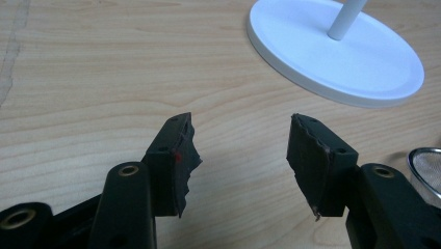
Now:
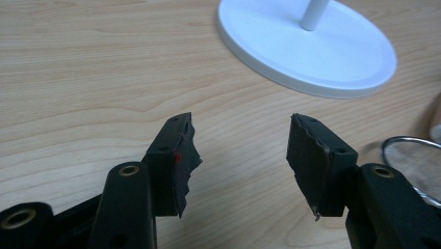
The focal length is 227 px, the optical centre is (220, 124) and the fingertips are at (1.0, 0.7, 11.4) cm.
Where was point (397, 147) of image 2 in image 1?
[425, 158]
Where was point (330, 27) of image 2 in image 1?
[357, 38]
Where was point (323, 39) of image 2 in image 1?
[350, 50]
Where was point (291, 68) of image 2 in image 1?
[319, 75]
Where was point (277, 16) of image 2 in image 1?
[306, 24]
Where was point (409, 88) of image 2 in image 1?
[435, 102]
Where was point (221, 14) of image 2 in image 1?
[251, 19]
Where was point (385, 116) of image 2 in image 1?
[411, 127]
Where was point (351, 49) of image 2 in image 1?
[377, 60]
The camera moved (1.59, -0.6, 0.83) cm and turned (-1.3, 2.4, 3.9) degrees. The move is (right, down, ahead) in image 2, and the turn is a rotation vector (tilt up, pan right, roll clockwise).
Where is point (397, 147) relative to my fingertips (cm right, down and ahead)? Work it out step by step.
Same point in image 1: (425, 158)
Lens distortion: small, but there's too little parallax to triangulate reliably
Depth by eye: about 18.5 cm
Right of the camera: about 14.6 cm
Down from the camera: about 1.9 cm
From the fingertips = (right, down, depth) - fingertips = (14.6, 1.9, 18.5) - (1.0, 0.7, 11.4) = (13.6, 1.2, 7.1) cm
Would closing now pinch that exact spot? no
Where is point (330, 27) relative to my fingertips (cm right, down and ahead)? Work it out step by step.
Same point in image 1: (357, 38)
Lens distortion: small
Without the rotation = (357, 38) rotated by (1.3, -2.4, -3.9) degrees = (339, 25)
Shift in x = 339 - 330 = 9 px, too small to triangulate
Depth by eye: about 27.5 cm
Right of the camera: about 13.4 cm
Down from the camera: about -12.0 cm
From the fingertips = (right, down, depth) - fingertips = (13.4, -12.0, 27.5) - (1.0, 0.7, 11.4) = (12.4, -12.7, 16.1) cm
Would closing now pinch that exact spot? no
